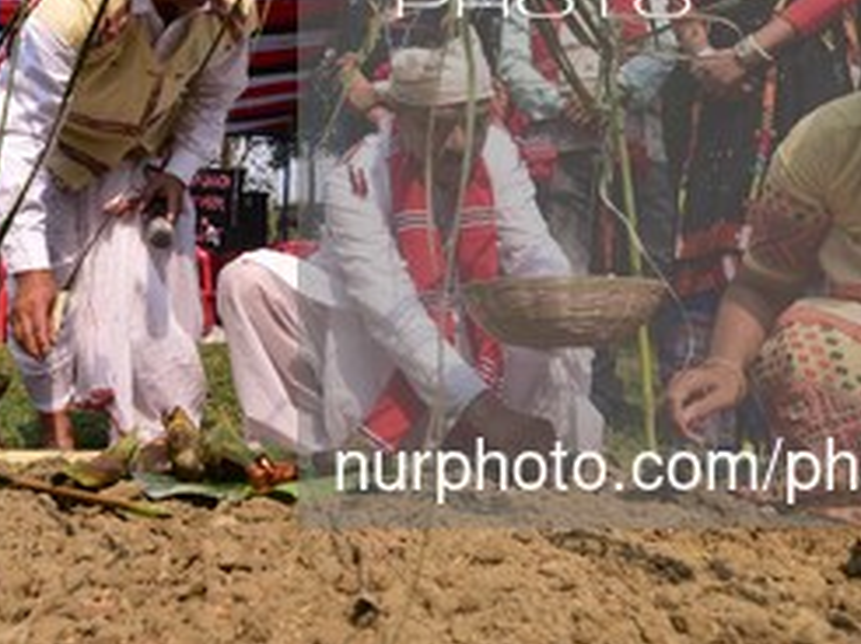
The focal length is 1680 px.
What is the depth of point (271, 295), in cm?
367.6
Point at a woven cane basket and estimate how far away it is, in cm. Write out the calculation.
Position in the image: (565, 309)
Edge pixels: (470, 309), (663, 299)
Size in the image = sqrt((663 - 470)^2 + (309 - 299)^2) = 193 px
Actual size ≈ 26.8 cm
Depth = focal length * actual size / size in the image = 1680 * 26.8 / 193 = 233.3 cm
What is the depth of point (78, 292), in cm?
379.8
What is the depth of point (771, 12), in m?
2.646
